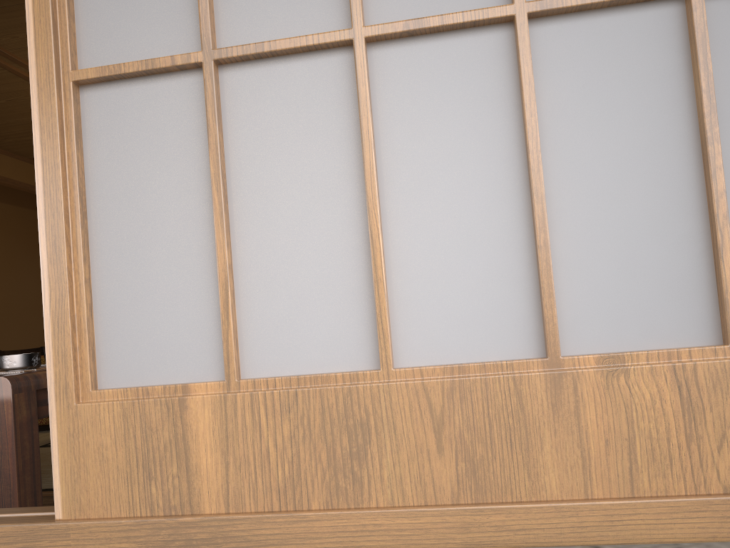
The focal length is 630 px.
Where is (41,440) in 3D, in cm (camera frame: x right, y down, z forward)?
(-189, 90, 370)

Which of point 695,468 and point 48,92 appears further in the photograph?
point 48,92

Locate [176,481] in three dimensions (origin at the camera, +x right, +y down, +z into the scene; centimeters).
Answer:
(-16, 16, 53)

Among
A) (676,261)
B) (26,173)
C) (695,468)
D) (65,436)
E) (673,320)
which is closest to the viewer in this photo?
(695,468)

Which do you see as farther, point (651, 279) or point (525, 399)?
point (651, 279)

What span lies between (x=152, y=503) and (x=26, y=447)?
91 centimetres

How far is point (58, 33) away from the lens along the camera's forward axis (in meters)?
0.57

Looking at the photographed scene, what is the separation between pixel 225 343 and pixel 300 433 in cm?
10

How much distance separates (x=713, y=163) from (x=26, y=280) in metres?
8.36

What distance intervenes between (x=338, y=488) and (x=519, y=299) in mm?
3290

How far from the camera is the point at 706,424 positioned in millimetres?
469

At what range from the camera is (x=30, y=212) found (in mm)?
7802

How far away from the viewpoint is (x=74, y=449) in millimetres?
544

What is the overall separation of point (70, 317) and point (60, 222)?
8 cm

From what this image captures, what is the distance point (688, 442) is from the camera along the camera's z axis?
47cm

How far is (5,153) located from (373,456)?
6.91 metres

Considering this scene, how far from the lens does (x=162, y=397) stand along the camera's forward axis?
1.78 ft

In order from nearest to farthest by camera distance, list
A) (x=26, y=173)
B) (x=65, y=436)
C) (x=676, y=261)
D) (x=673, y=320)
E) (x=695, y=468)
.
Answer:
(x=695, y=468)
(x=65, y=436)
(x=673, y=320)
(x=676, y=261)
(x=26, y=173)

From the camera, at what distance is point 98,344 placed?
341cm

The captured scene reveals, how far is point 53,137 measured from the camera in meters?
0.56

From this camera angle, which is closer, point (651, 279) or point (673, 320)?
point (673, 320)

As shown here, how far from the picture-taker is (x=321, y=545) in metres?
0.50

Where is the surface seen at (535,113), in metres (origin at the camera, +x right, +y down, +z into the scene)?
(0.14, -0.14, 0.51)
